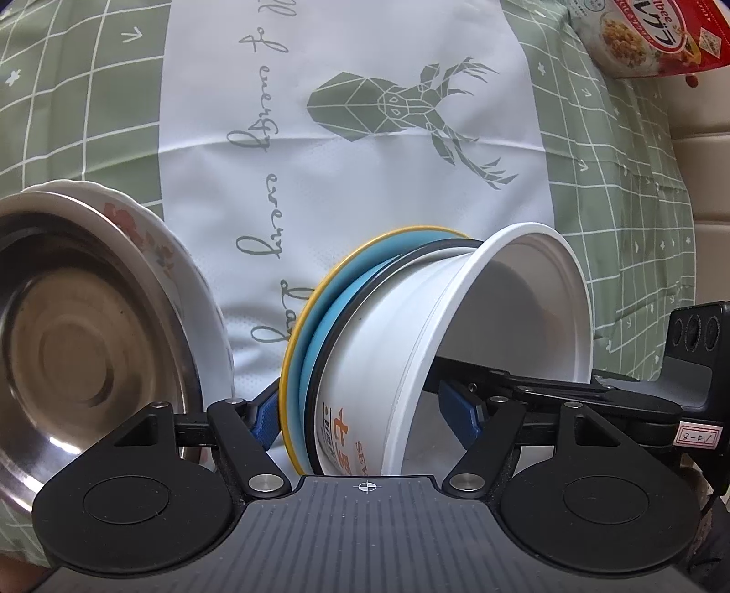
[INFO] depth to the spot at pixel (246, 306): 18.2 cm
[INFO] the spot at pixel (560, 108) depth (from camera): 26.7 cm
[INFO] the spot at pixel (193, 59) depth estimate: 14.9 cm
